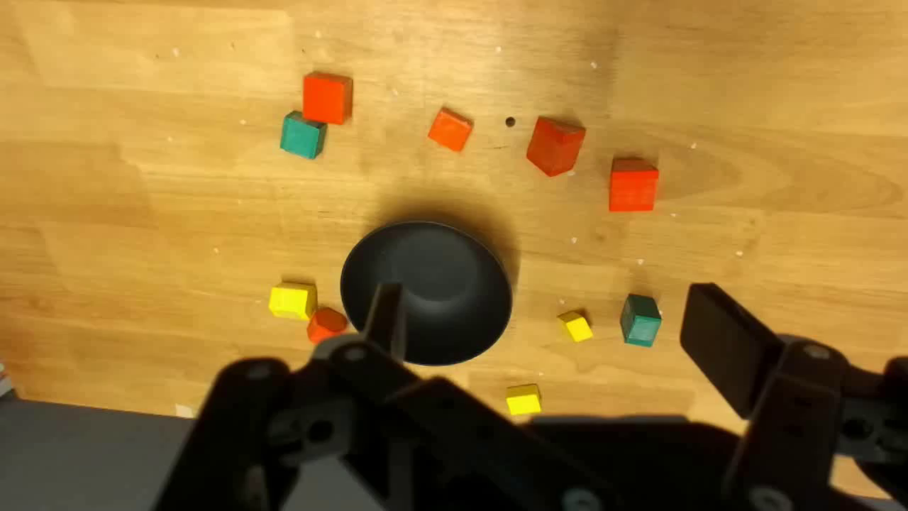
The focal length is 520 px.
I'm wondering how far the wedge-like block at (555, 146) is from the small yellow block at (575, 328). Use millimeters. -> 208 mm
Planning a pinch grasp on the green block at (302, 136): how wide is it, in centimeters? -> 4.0 cm
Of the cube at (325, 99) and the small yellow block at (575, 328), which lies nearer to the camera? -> the cube
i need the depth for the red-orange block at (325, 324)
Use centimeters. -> 58.7 cm
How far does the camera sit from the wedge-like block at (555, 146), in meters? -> 0.452 m
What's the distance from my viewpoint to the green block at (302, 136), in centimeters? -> 48.6 cm
